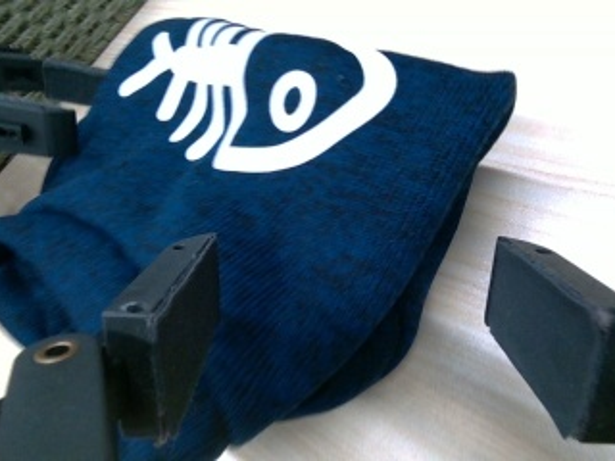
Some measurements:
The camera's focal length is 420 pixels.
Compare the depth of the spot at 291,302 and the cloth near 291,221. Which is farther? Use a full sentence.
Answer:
Of the pair the spot at 291,302 and the cloth near 291,221, the one farther out is the cloth near 291,221.
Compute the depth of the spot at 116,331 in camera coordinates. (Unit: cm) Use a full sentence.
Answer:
From the lens, the spot at 116,331 is about 6.5 cm away.
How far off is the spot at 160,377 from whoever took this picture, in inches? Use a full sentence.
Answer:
The distance from the camera to the spot at 160,377 is 2.6 in.
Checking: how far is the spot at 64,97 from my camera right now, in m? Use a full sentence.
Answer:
The spot at 64,97 lies at roughly 0.262 m from the camera.
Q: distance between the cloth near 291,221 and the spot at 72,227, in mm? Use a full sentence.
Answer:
The estimated distance from the spot at 72,227 to the cloth near 291,221 is 95 mm.
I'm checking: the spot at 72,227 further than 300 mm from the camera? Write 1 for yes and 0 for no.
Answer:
0
